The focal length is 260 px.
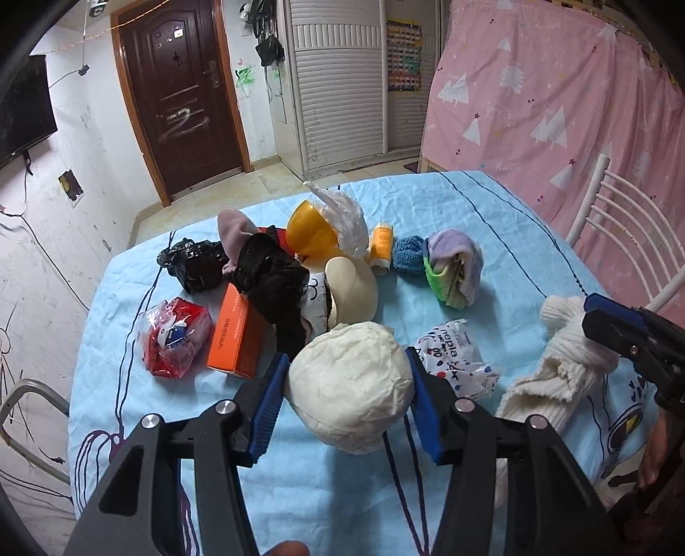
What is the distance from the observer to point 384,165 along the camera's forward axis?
6.660 ft

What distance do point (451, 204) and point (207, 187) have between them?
237.1cm

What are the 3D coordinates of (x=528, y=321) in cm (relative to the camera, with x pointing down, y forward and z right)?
(2.4, 17.7, 15.1)

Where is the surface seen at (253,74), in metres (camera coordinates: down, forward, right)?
(-1.780, 1.504, -0.744)

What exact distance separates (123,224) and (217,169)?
3.217 ft

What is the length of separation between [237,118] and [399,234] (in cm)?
225.2

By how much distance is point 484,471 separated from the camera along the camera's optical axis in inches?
1.87

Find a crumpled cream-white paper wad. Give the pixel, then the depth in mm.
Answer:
[351,385], 89 mm

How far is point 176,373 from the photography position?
14.6 centimetres

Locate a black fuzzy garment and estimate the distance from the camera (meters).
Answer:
(275, 282), 0.135 meters

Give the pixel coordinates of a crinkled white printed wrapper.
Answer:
[458,359]

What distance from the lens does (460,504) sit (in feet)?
0.132

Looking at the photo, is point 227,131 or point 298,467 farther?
point 227,131

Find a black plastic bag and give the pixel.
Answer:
(193, 265)

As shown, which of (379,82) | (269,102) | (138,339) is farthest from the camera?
(269,102)

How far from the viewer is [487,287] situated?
0.666 feet

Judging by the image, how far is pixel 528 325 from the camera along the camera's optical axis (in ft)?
0.573

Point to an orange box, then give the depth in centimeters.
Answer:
(234, 338), 15.1 centimeters

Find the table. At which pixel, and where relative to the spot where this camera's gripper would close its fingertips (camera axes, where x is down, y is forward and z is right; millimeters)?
(493,205), offset (-145, 151, 189)

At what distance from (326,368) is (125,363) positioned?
0.199m

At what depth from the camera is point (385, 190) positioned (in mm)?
299

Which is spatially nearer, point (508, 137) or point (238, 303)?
point (238, 303)

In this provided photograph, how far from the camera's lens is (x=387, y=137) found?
1.921m
